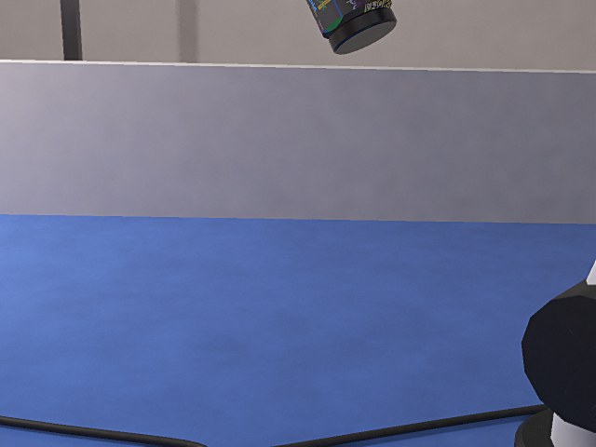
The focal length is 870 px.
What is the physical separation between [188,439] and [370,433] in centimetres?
12.2

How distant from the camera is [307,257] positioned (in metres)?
0.92

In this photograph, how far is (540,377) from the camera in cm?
49.2

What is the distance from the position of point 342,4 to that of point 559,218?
0.42m

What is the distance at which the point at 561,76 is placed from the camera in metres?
0.99

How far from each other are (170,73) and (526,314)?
1.552 ft

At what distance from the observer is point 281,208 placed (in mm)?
1034

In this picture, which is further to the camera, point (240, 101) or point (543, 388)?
point (240, 101)

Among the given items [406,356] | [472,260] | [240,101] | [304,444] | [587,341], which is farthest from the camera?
[240,101]

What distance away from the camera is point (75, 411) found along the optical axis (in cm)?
61.6

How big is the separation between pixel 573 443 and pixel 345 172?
560 mm

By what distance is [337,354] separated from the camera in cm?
70.7

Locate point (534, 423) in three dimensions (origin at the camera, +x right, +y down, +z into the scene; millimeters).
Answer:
(148, 125, 546)

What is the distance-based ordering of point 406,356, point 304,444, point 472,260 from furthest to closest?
point 472,260
point 406,356
point 304,444

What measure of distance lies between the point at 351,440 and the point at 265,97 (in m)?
0.51

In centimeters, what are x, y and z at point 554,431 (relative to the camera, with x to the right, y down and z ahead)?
(15.4, 12.5, 52.3)

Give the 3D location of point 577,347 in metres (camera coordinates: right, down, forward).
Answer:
(0.152, 0.067, 0.472)

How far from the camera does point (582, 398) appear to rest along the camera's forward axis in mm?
477

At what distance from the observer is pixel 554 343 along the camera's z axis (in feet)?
1.58

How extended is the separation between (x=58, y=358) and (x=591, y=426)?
412 mm

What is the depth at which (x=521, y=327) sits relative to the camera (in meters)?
0.76

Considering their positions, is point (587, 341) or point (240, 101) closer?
point (587, 341)
